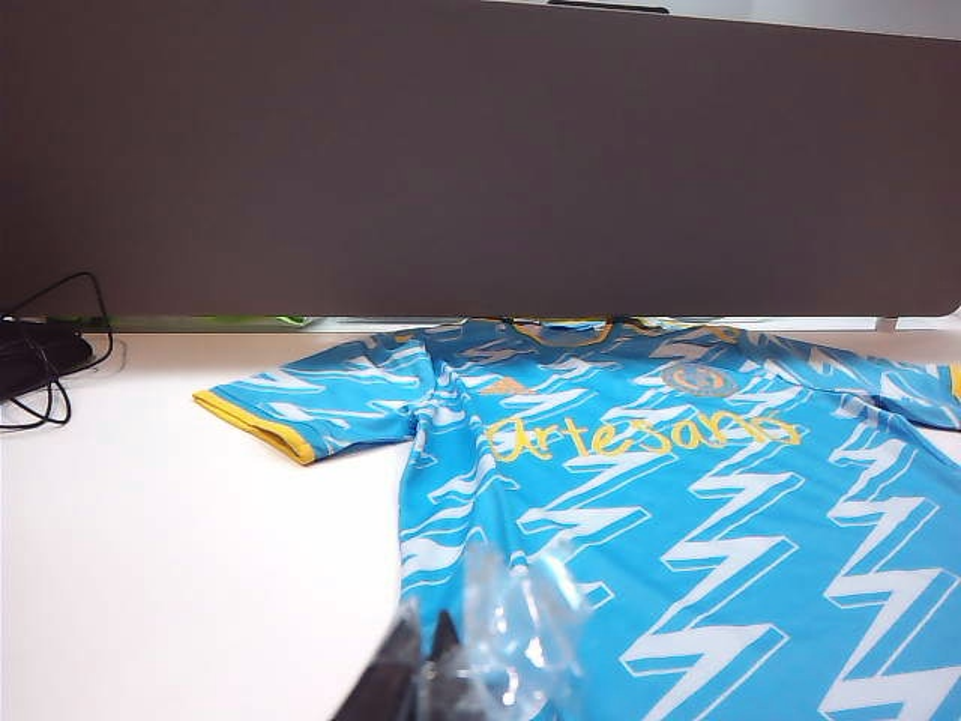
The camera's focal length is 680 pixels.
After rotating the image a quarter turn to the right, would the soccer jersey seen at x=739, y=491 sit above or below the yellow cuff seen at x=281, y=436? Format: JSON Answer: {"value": "below"}
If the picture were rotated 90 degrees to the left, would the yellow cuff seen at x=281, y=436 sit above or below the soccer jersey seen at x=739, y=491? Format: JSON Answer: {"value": "below"}
